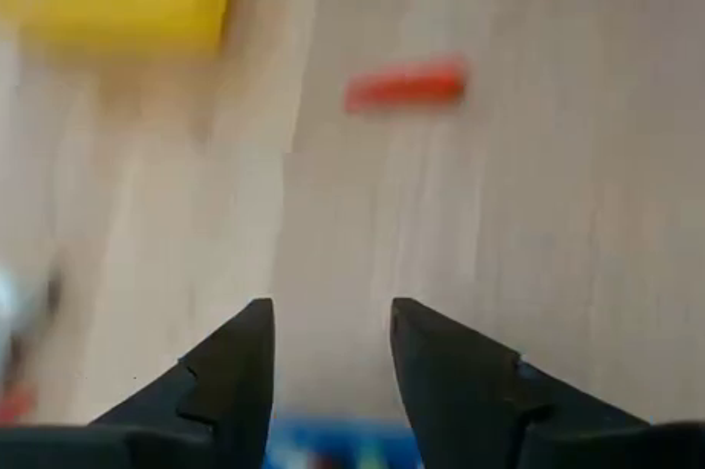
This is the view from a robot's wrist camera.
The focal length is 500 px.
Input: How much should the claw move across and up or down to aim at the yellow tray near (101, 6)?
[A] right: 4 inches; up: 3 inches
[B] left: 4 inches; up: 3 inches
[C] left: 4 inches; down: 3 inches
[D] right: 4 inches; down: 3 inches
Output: B
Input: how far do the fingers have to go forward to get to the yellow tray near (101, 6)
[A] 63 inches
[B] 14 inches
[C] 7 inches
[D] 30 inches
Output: C
